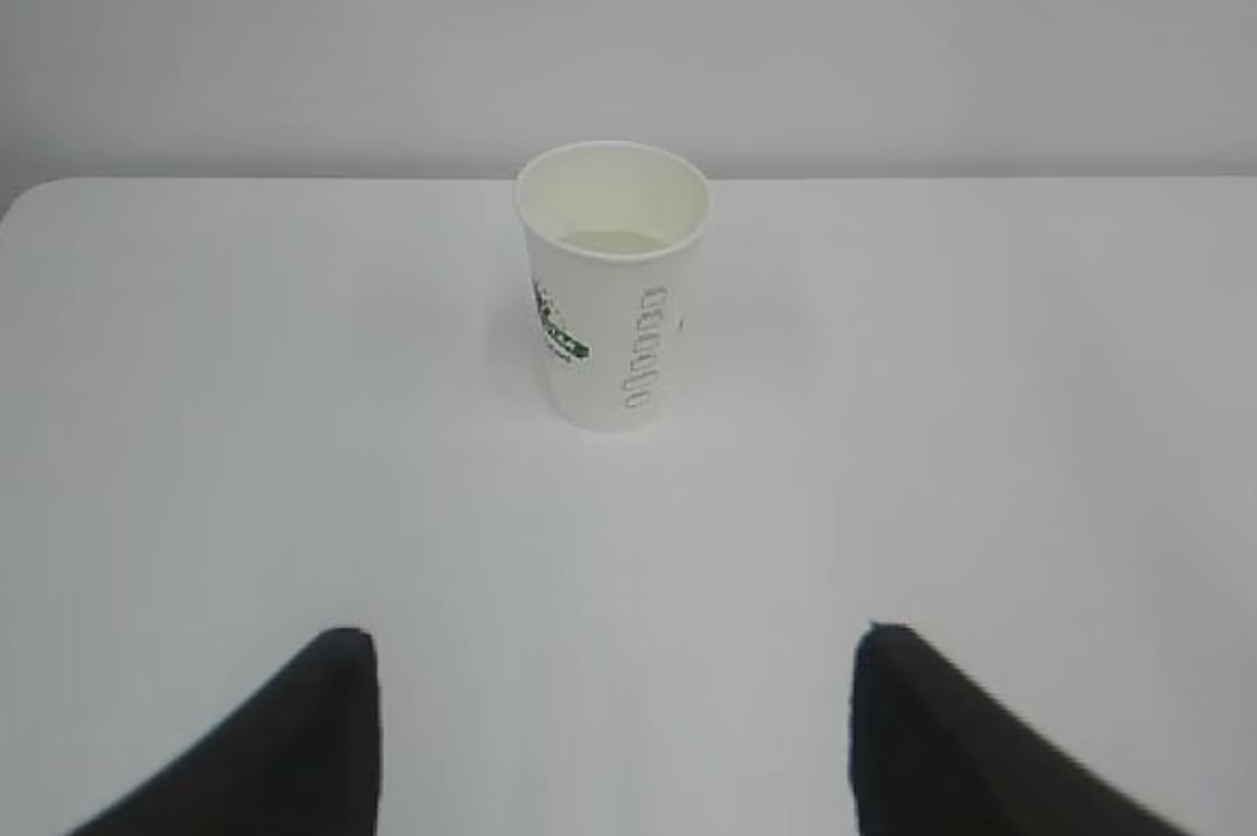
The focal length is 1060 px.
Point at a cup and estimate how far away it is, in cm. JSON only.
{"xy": [614, 284], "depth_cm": 43.4}
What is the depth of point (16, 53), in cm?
62.5
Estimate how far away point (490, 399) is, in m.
0.53
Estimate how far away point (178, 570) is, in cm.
45.3
